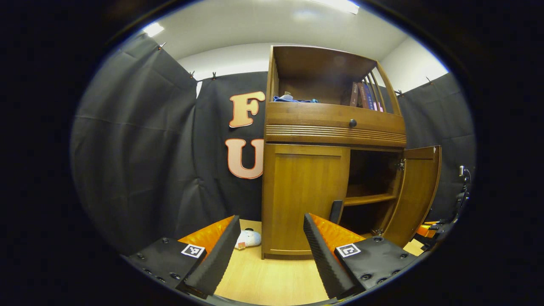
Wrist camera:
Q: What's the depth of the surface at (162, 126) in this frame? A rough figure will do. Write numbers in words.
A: Six hundred forty-four millimetres
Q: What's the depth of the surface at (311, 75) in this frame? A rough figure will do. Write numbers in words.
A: Seven hundred twenty-nine millimetres
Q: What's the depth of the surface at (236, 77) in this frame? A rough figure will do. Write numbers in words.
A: One thousand twenty-eight millimetres
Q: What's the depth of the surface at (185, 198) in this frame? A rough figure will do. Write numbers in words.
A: Seven hundred eighty-nine millimetres
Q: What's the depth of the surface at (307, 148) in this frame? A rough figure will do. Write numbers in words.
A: Four hundred twelve millimetres
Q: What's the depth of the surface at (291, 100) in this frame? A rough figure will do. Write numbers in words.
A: Five hundred thirty-three millimetres
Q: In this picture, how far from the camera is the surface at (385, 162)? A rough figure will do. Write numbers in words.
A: Five hundred one millimetres
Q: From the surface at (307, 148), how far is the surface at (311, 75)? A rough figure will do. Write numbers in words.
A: Six hundred sixty-three millimetres
